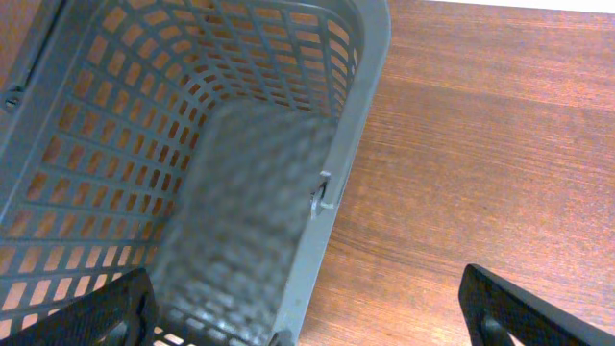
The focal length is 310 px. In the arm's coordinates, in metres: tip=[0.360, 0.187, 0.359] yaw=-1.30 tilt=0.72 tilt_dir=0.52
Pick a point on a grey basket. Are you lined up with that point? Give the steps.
Grey basket: at (186, 102)
Where the gripper would land if lowered straight down: (361, 256)
Offset right in the image ~ -0.240 m
Offset up in the image ~ 0.216 m
Image right, in the arm's axes = (cos(yaw), sin(yaw)) = (cos(-1.30), sin(-1.30)) = (0.267, -0.964)
Image up, in the arm's axes = (-sin(yaw), cos(yaw)) = (0.964, 0.267)
Move = offset right * image right + offset up * image up = -0.240 * (0.267, -0.964) + 0.216 * (0.964, 0.267) = (0.144, 0.289) m
New position = tip + move = (0.360, 0.187) + (0.144, 0.289) = (0.504, 0.476) m
Length of the move = sqrt(0.144**2 + 0.289**2) = 0.323 m
Lined up (within 0.02 m)? 0.323 >= 0.02, so no
